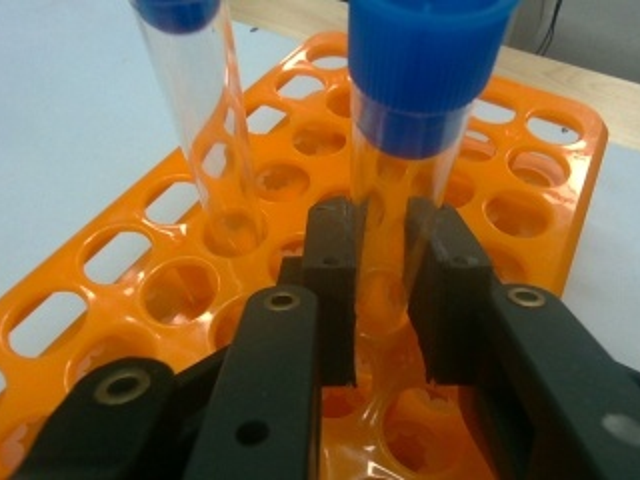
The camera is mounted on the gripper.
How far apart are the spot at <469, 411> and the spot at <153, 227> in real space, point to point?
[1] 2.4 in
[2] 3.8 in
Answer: 2
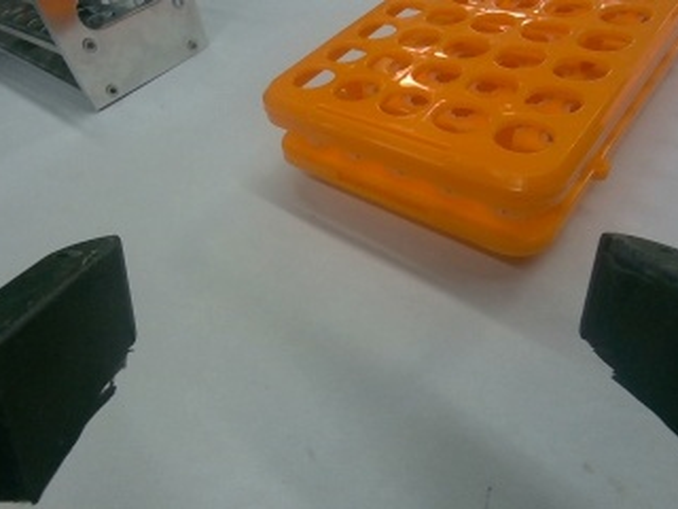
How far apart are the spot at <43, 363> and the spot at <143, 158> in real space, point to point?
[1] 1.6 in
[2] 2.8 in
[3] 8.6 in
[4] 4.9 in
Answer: 3
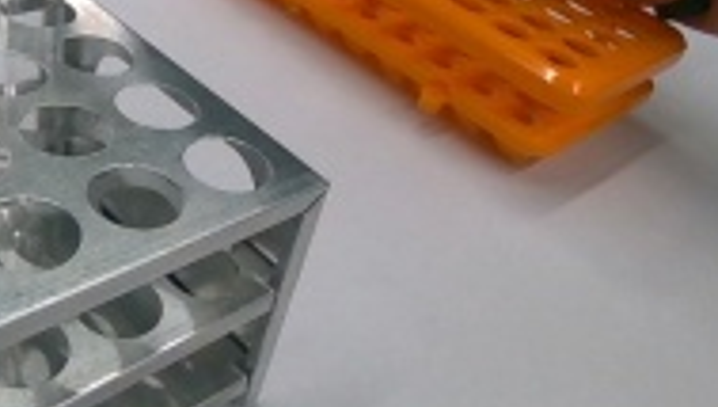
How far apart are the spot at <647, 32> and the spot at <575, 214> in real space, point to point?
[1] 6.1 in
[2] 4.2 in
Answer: 2
